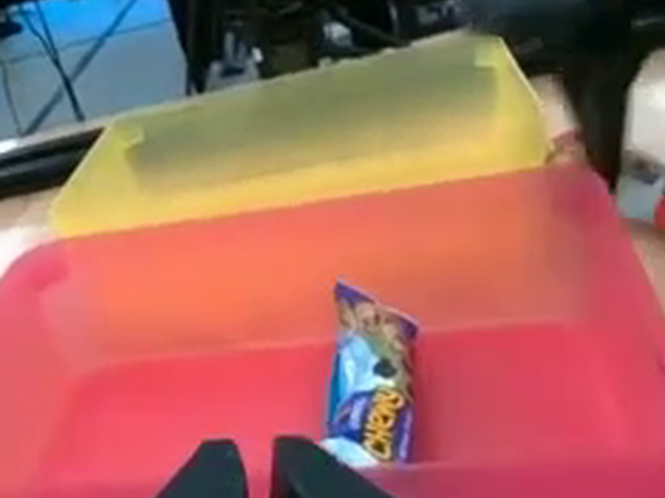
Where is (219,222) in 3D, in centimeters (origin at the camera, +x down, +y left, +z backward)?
(-1.2, 5.3, -42.3)

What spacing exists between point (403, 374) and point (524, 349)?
69mm

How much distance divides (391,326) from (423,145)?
19.5 centimetres

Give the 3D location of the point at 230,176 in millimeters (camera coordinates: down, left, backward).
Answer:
(-46, 67, -595)

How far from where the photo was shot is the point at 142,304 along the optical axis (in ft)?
1.458

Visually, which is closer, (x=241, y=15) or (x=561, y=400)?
(x=561, y=400)

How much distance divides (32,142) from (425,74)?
0.413 m

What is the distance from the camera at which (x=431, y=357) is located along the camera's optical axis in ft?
1.369

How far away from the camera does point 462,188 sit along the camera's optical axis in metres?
0.406

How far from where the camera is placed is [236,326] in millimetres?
444

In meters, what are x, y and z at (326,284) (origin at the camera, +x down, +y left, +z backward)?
(0.017, 0.004, -0.430)

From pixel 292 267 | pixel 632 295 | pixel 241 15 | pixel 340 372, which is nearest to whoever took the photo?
pixel 632 295

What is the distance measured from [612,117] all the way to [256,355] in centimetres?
19.1

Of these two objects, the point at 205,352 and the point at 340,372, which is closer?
the point at 340,372

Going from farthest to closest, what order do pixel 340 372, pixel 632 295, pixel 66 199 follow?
pixel 66 199
pixel 340 372
pixel 632 295

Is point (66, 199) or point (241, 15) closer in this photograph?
point (66, 199)

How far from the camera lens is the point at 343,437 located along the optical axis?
33.3 cm

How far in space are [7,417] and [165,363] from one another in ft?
0.306

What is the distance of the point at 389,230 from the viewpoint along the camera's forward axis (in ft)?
1.368

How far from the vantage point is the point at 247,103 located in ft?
2.151

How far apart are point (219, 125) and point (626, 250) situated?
0.372 metres

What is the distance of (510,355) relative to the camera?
0.406m

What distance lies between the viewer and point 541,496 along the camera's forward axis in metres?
0.244
